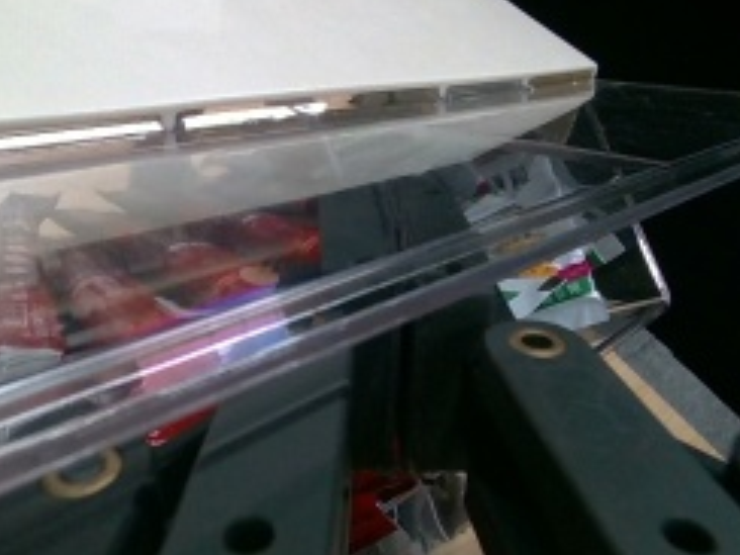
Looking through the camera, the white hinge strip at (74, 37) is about 13.7 cm away.
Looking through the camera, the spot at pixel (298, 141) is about 16.6 cm away.
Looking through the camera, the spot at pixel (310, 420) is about 6.4 cm away.
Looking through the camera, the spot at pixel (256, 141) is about 16.0 cm away.
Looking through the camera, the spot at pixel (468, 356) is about 7.8 cm away.
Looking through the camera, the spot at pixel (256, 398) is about 6.8 cm away.
